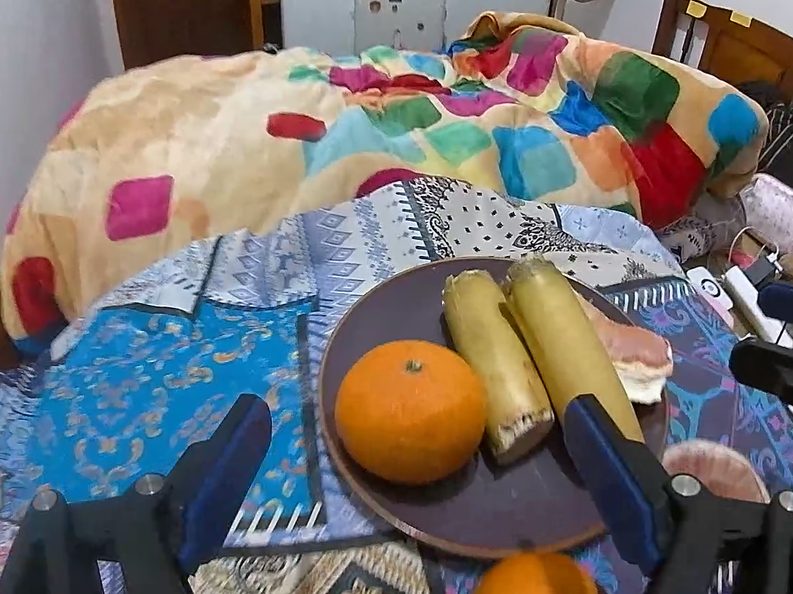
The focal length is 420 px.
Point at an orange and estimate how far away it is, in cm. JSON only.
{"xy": [411, 401], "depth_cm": 16.0}
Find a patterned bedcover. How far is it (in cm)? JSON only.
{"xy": [175, 152], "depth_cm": 45.0}
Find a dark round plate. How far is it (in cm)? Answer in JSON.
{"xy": [490, 511], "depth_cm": 17.1}
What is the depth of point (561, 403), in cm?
18.5
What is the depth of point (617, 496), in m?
0.075
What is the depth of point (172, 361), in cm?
22.6
